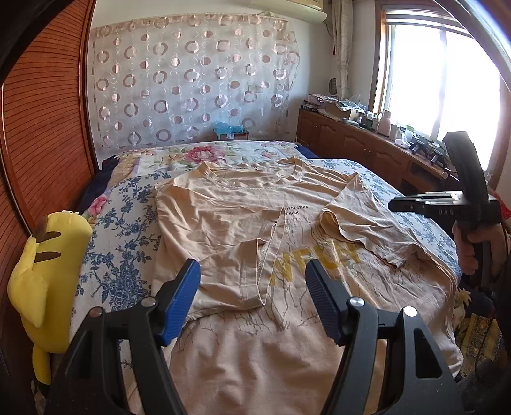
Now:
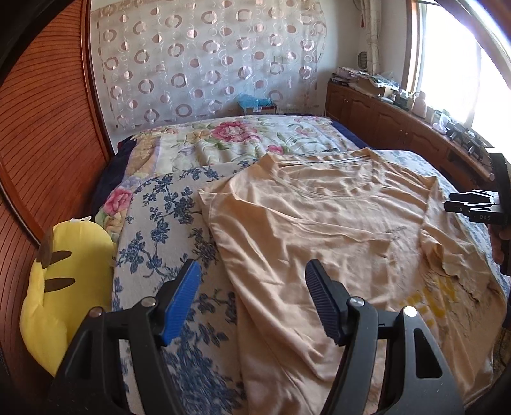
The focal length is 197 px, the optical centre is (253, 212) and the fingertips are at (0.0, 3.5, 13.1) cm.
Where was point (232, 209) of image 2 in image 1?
[172, 193]
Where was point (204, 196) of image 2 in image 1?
[156, 186]
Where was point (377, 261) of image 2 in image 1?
[266, 224]
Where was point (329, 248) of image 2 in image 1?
[228, 214]
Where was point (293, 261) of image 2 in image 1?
[201, 220]
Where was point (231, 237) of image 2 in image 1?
[165, 205]
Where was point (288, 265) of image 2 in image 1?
[197, 221]
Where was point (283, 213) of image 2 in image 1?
[203, 194]
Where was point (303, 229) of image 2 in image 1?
[213, 203]
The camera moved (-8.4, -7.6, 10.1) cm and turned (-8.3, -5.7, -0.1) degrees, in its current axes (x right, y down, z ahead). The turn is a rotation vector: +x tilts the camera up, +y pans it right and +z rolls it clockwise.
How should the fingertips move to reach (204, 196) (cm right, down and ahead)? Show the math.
Same point in image 1: (156, 186)
Lens distortion: too large to triangulate
Depth ≈ 23.1 cm
Right of the camera ≈ -6.0 cm
Down from the camera ≈ -1.8 cm
Offset = (right, down, depth) - fingertips = (-6.0, -1.8, 23.1) - (0.0, 3.5, 13.1) = (-6.0, -5.3, 10.0) cm
Is that point where the fingertips would close? no
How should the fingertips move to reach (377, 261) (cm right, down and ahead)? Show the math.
Same point in image 1: (266, 224)
Lens distortion: too large to triangulate
Depth ≈ 17.4 cm
Right of the camera ≈ 13.0 cm
Down from the camera ≈ 5.2 cm
Offset = (right, down, depth) - fingertips = (13.0, 5.2, 17.4) - (0.0, 3.5, 13.1) = (13.0, 1.7, 4.3) cm
Is that point where the fingertips would close? no
